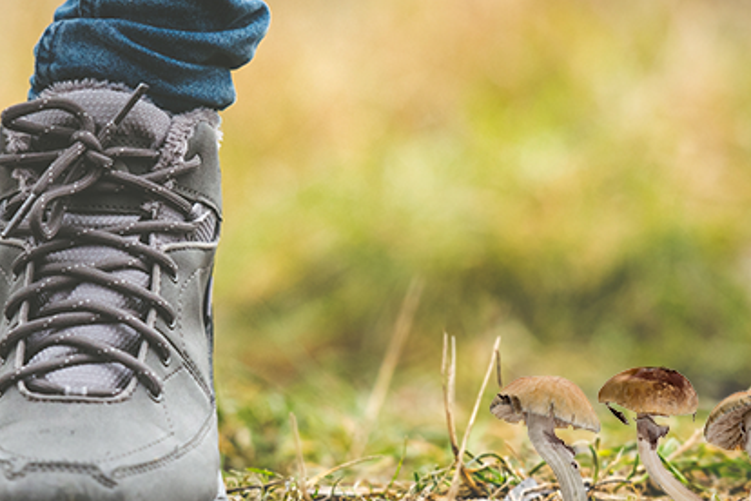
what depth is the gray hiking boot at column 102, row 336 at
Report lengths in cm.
46.6 cm
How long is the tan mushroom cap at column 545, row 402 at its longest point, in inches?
1.5 in
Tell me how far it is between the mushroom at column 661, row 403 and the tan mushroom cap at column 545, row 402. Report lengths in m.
0.041 m
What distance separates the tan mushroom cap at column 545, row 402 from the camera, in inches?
15.7 in
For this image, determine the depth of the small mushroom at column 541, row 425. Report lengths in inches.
16.2 in
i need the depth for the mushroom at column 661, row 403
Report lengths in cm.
39.0 cm
